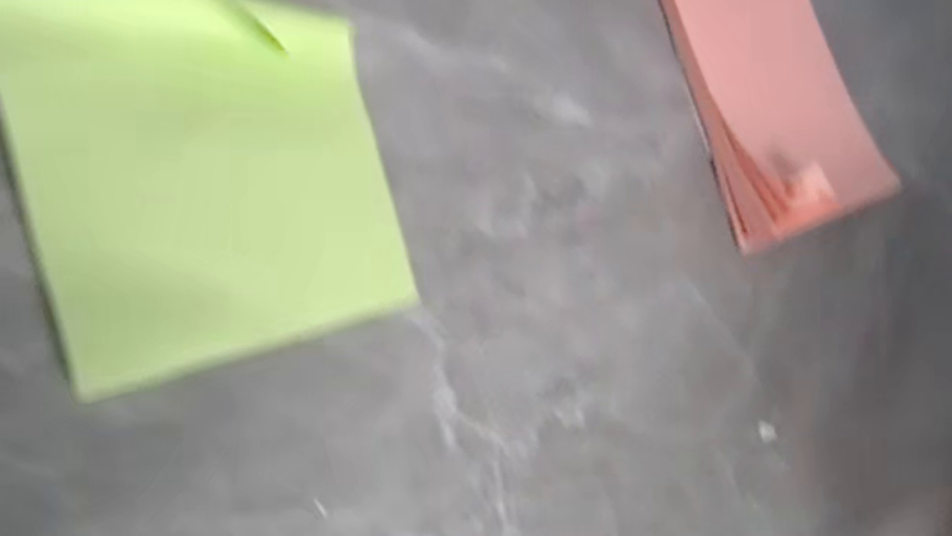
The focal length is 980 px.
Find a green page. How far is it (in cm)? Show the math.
Location: (217, 243)
Endpoints: (18, 184), (357, 86)
Apparent span = sqrt((357 - 18)^2 + (184 - 86)^2) = 353 px
Actual span: about 7.2 cm
Distance from the camera = focal length * actual span / apparent span = 980 * 7.2 / 353 = 20.0 cm
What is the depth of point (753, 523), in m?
0.245
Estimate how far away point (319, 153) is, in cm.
20.3
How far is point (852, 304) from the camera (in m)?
0.275
